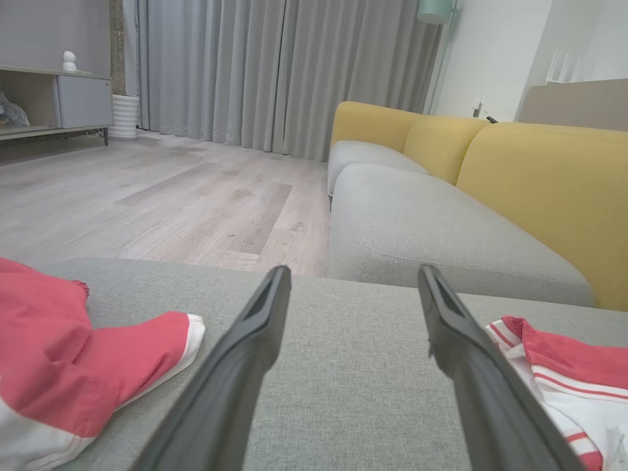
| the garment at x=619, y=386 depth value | 0.23 m |
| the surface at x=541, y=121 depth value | 1.44 m |
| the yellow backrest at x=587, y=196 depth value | 0.74 m |
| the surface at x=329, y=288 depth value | 0.40 m |
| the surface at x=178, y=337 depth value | 0.24 m |
